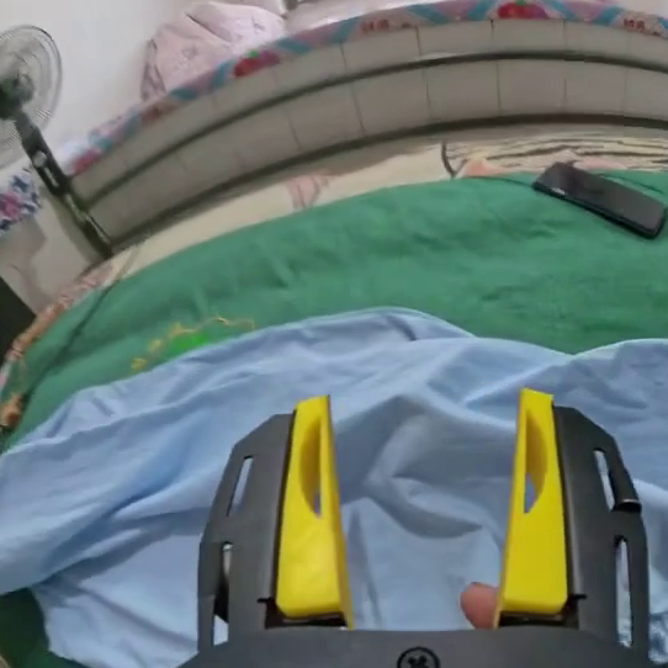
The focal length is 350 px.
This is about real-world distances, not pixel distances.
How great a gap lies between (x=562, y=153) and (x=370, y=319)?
0.565 meters

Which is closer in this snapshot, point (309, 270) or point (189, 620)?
point (189, 620)

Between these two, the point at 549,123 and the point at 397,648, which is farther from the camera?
the point at 549,123

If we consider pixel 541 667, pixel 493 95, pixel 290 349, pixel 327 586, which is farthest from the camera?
pixel 493 95

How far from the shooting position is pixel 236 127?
122.3cm

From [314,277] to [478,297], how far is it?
0.732ft

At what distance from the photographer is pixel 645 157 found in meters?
0.486

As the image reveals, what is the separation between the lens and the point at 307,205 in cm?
67.8

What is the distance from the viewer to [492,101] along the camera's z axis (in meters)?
1.013

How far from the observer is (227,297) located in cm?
53.8

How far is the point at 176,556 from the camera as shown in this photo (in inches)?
11.09

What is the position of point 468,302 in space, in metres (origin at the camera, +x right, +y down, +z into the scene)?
(0.138, -0.036, 0.345)

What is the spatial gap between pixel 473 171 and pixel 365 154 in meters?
0.790

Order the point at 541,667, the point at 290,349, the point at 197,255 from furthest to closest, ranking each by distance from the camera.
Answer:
the point at 197,255 → the point at 290,349 → the point at 541,667

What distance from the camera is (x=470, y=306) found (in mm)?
340

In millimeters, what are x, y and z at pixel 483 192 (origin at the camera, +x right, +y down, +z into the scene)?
(212, -223, 478)

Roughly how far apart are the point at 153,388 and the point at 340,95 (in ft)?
3.720

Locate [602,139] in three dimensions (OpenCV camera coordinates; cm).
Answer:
(55.1, -47.9, 57.0)

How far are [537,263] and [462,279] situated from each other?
93mm

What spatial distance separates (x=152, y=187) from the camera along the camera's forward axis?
4.647 feet

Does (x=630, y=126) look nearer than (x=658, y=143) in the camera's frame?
No

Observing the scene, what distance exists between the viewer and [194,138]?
125.7 cm

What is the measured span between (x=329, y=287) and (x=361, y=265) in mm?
51
